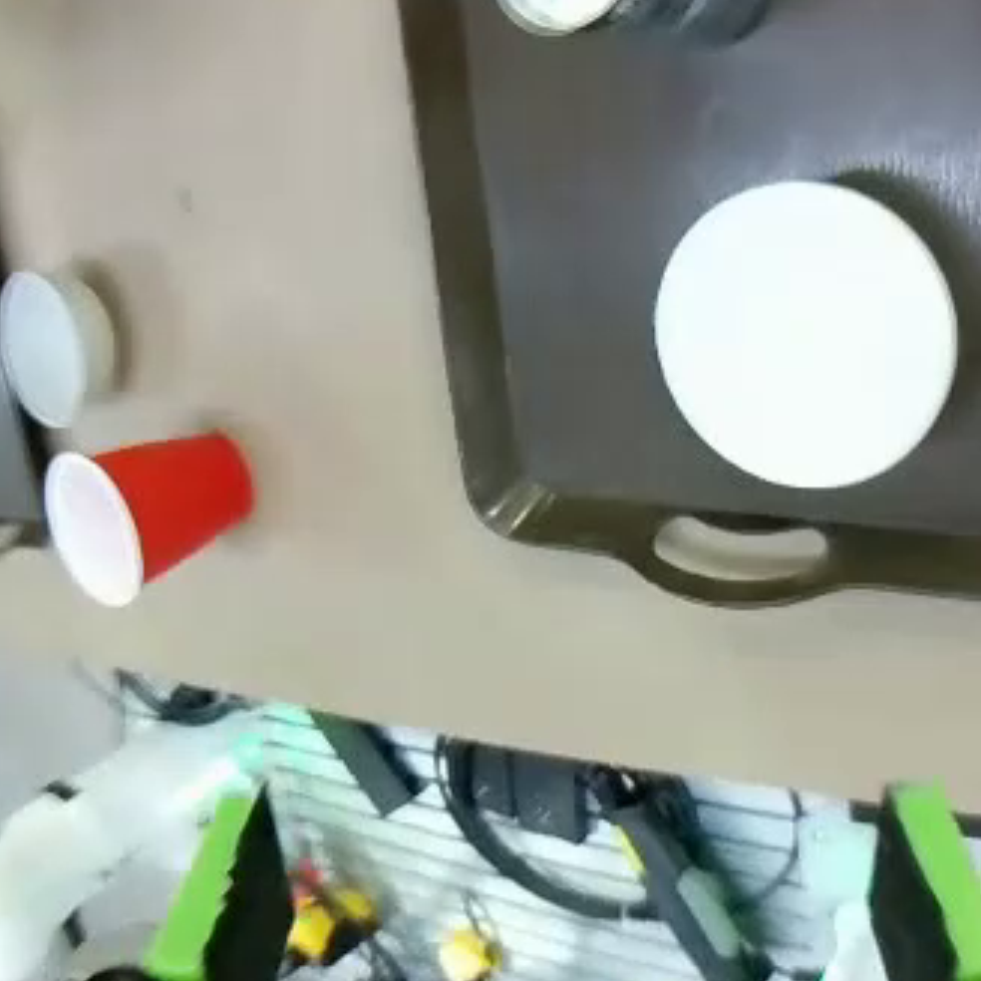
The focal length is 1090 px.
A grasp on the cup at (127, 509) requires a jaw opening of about 8 centimetres.
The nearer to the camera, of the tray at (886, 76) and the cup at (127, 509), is the tray.
